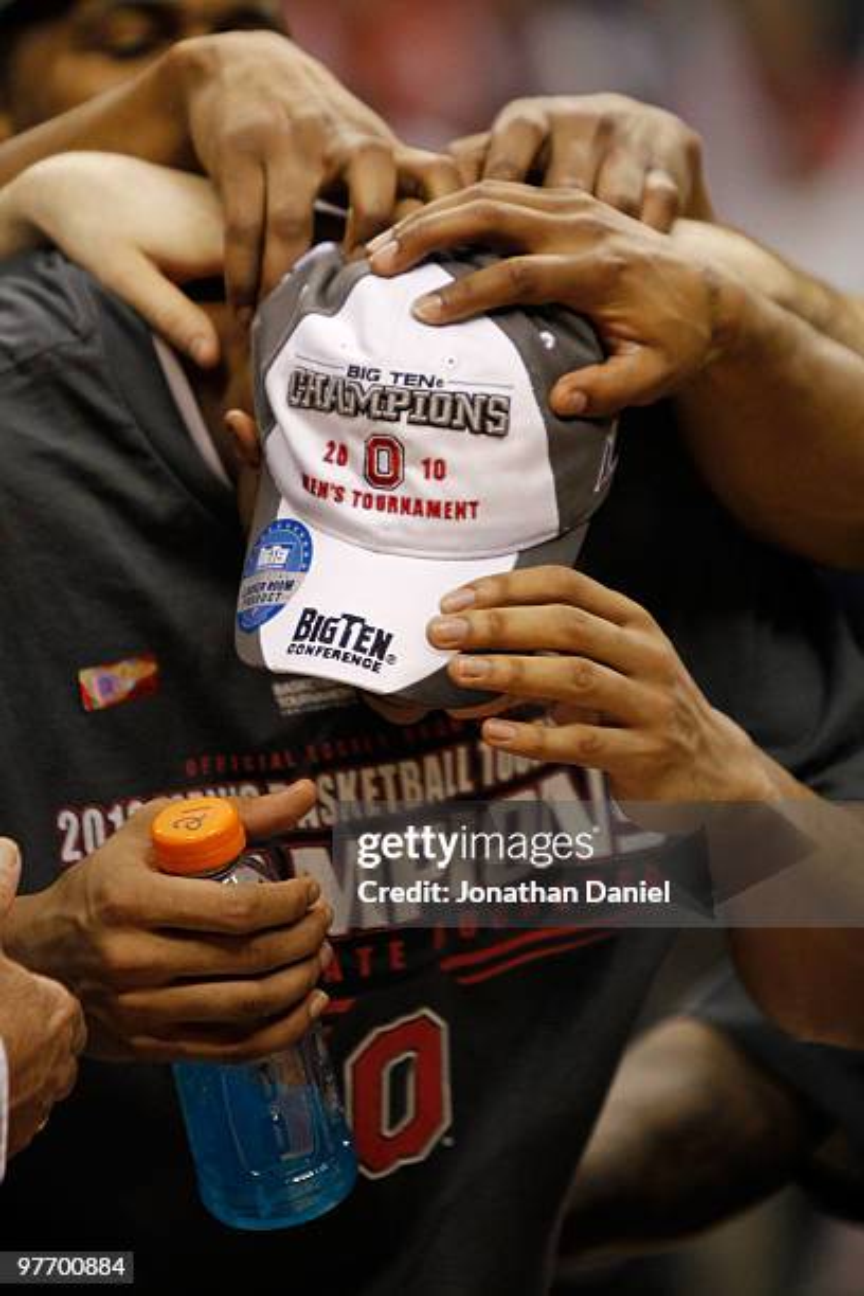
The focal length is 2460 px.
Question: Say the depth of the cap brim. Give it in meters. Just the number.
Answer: 1.18

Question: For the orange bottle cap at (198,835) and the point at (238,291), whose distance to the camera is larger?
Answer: point at (238,291)

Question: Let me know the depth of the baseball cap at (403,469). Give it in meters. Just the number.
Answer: 1.18

